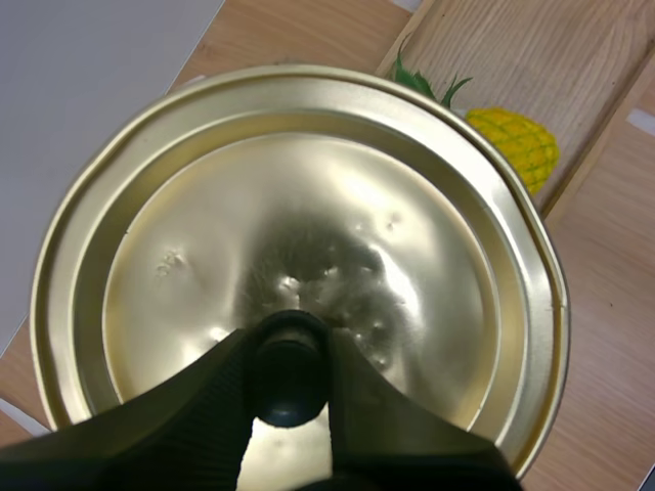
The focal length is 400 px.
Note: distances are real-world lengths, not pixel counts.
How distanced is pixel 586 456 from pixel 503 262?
0.232m

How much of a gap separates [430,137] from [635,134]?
9.76 inches

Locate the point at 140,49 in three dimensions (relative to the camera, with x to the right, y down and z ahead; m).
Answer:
(-0.162, -0.161, 0.334)

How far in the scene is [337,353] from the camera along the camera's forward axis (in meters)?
0.104

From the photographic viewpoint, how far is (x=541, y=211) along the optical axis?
10.78 inches

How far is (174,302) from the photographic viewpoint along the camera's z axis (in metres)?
0.138

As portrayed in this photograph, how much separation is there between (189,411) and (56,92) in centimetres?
38.0

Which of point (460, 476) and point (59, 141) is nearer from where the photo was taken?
point (460, 476)

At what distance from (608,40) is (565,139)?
7.7 cm

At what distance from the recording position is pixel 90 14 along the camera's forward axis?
1.135 feet

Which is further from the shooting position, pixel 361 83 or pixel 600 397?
pixel 600 397

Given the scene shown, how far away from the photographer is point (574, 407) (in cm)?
27.2

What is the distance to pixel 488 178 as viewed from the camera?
12.0cm

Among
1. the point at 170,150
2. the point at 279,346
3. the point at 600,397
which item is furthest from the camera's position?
the point at 600,397

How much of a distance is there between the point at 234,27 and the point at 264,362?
1.015 ft

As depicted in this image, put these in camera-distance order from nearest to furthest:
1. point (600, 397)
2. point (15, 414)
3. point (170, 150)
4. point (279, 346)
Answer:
1. point (279, 346)
2. point (170, 150)
3. point (600, 397)
4. point (15, 414)

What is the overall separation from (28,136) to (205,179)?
0.315m

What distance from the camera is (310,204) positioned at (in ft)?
0.438

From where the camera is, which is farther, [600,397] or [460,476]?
[600,397]

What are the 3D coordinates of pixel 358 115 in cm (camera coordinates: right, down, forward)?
(0.8, -3.8, 12.1)

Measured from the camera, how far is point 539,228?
0.119 metres

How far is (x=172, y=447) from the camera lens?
0.224 ft

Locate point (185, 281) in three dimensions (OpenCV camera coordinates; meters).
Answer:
(-0.051, 0.014, 0.137)
